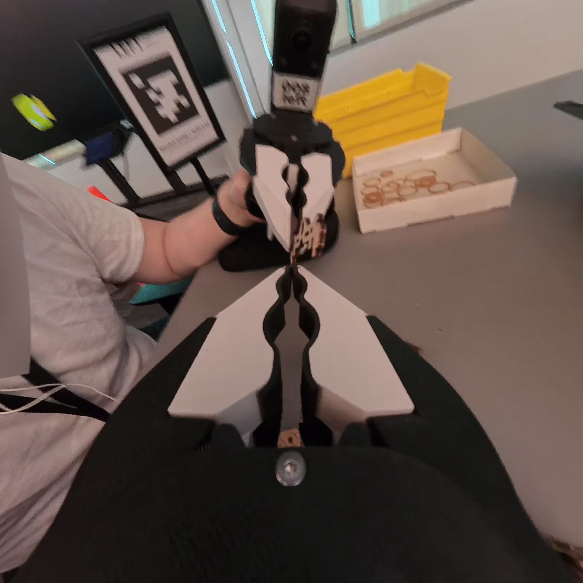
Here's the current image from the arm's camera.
Quick one: depth of the spot at (576,234) in centimetres? No need to be exact.
24 centimetres
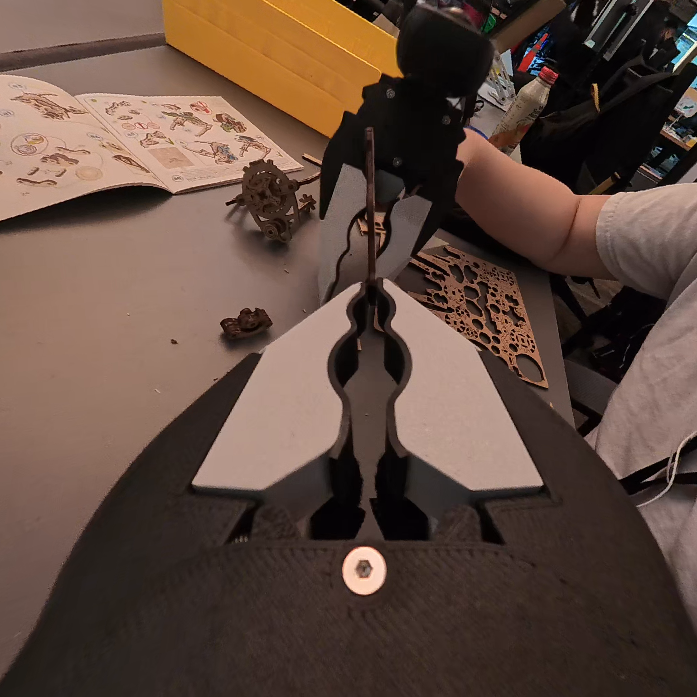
Quick one: depth of the spot at (170,108) in centimetres? No need to be exact.
37 centimetres
